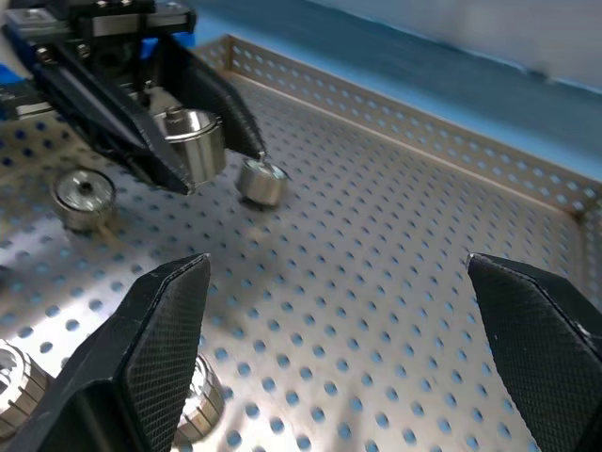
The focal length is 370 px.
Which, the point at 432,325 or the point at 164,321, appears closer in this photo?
the point at 164,321

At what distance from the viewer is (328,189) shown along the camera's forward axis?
0.311 m

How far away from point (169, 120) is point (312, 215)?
14.8 centimetres

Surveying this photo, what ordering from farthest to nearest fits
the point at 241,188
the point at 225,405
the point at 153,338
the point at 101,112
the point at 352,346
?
1. the point at 241,188
2. the point at 352,346
3. the point at 225,405
4. the point at 101,112
5. the point at 153,338

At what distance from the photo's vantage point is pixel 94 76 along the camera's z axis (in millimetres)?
143

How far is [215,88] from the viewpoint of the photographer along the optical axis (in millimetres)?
175

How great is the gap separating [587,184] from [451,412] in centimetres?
26.0

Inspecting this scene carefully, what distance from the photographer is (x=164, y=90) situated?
0.678 ft

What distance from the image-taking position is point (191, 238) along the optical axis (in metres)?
0.253

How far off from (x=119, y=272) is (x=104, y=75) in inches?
4.86

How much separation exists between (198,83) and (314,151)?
0.180 metres

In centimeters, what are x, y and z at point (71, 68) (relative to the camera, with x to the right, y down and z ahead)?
(-8.9, -6.3, 14.5)

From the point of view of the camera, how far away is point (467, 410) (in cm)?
20.0

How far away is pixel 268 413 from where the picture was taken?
184 mm

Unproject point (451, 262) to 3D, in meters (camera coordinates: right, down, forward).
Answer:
(0.117, 0.027, 0.276)

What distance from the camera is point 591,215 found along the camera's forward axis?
0.333m

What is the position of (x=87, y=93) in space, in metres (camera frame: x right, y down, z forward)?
(-0.081, -0.052, 0.143)

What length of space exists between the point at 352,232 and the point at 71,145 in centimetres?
22.9

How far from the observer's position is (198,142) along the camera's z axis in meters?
0.158

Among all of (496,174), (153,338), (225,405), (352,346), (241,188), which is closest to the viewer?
(153,338)

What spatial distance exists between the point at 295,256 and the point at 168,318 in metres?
0.184

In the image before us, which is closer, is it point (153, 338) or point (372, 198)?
point (153, 338)

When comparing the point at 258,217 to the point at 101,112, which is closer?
the point at 101,112
